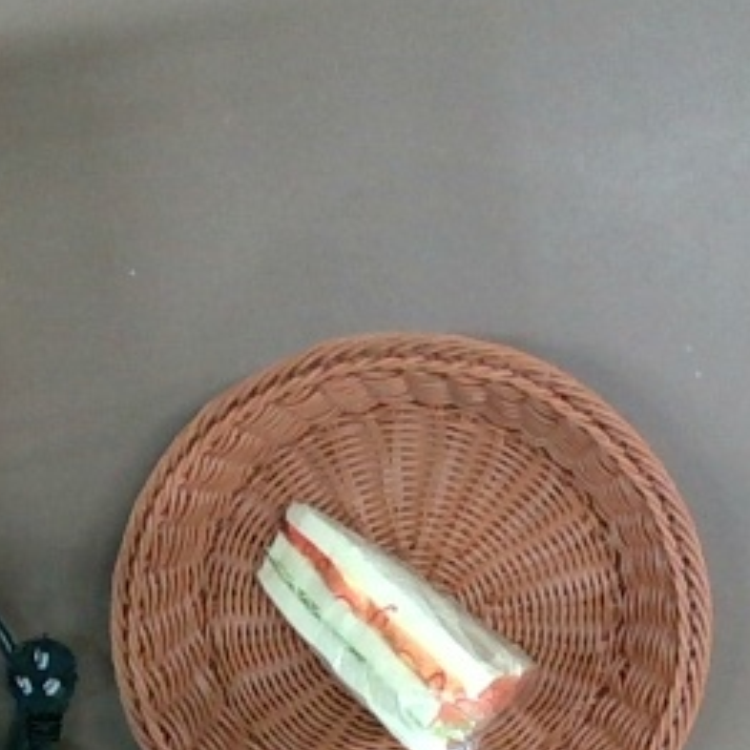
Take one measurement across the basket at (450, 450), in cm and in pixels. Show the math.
Physical size ~ 28.9 cm
Edges: (113, 622), (708, 622)
Size in the image = 708 - 113 = 595 px
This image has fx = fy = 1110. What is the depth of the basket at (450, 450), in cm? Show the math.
Depth = focal length * physical size / size in the image = 1110 * 28.9 / 595 = 53.9 cm
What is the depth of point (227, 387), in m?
0.573
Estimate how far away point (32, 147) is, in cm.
54.9
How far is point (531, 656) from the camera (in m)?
0.584
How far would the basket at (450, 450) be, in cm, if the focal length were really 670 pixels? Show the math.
Depth = focal length * physical size / size in the image = 670 * 28.9 / 595 = 32.5 cm
